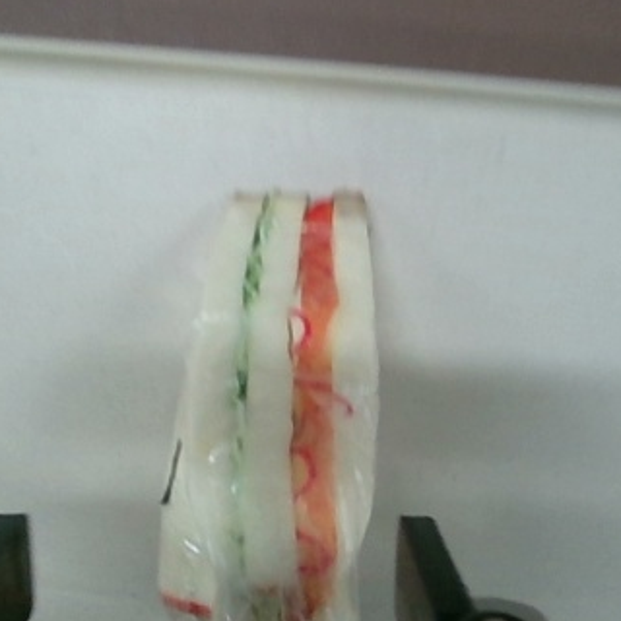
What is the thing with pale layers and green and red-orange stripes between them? A sandwich
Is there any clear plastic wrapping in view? Yes, there is clear plastic wrapping in view.
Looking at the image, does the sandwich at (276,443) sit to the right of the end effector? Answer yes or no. Yes.
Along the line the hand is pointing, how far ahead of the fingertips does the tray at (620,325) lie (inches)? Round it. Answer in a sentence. The fingertips would draw level with the tray at (620,325) after a forward move of 4 in.
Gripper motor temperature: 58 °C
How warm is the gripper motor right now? The gripper motor is at 58 °C.
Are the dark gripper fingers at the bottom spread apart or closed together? Spread apart
